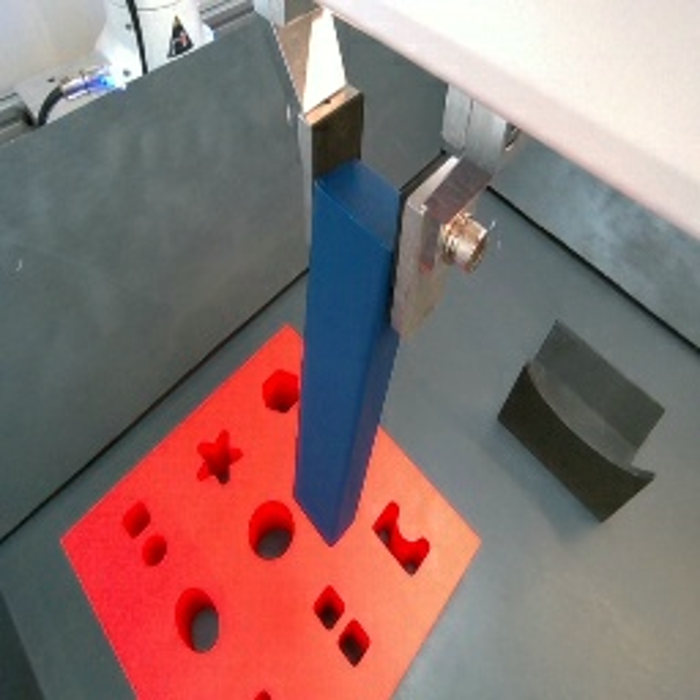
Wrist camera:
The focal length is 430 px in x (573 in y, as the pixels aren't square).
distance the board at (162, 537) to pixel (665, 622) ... 42cm
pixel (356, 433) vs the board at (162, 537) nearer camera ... pixel (356, 433)
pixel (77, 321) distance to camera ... 38cm
